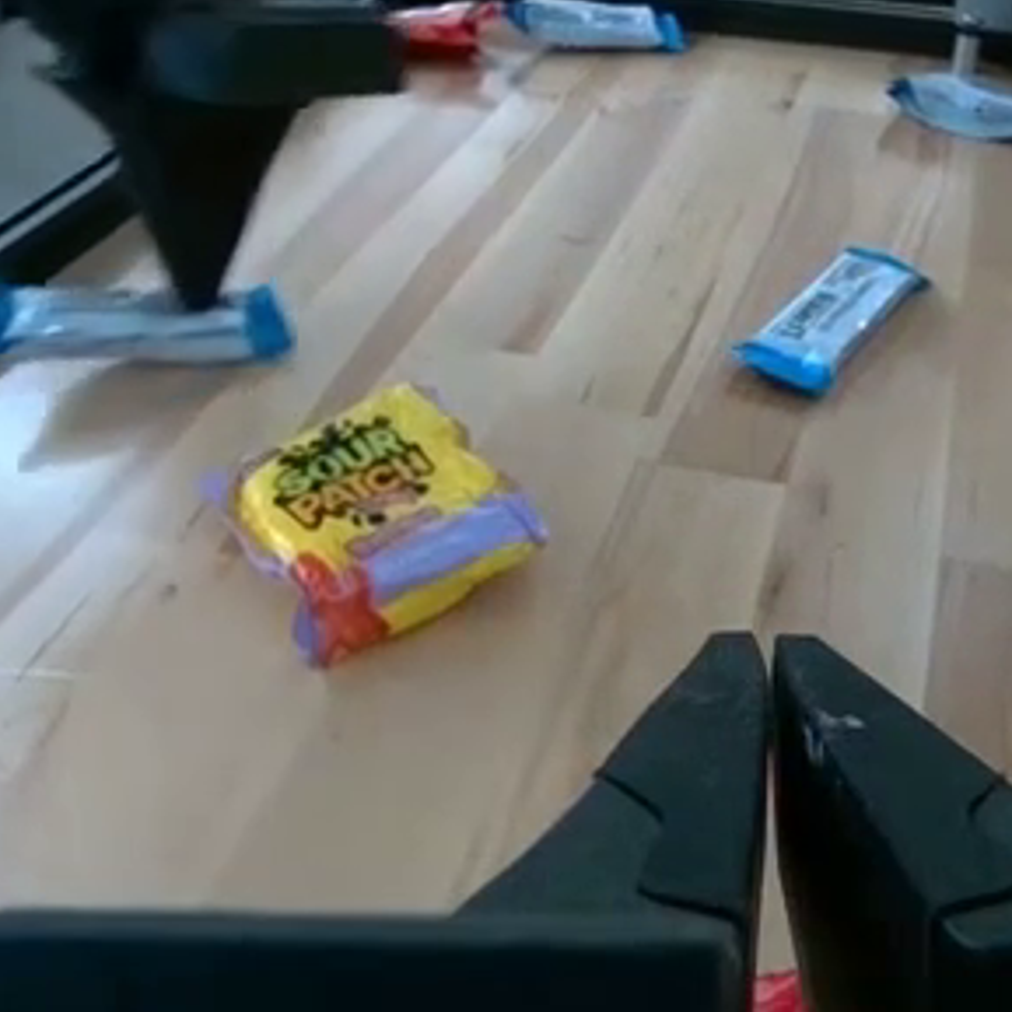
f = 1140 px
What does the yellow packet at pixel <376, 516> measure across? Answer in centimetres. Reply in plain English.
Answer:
Width-wise, the yellow packet at pixel <376, 516> comes in at 5.9 centimetres.
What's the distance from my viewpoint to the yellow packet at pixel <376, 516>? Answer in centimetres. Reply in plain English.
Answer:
The z-distance from the camera to the yellow packet at pixel <376, 516> is 28.1 centimetres.
